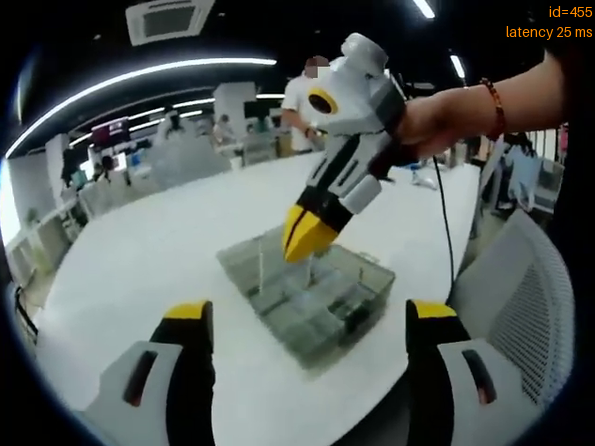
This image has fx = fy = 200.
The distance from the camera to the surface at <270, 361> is 19.2 cm.
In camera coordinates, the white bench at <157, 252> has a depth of 40.6 cm.
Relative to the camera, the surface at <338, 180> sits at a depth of 15.3 cm.
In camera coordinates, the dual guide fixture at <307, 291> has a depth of 23.4 cm.
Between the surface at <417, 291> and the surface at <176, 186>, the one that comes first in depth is the surface at <417, 291>.
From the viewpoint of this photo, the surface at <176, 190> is 90.9 cm away.
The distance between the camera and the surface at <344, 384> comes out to 15.7 cm.
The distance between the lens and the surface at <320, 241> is 15.9 cm.
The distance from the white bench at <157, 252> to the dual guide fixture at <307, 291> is 40.1 cm.
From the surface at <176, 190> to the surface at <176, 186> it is 12.1 cm.
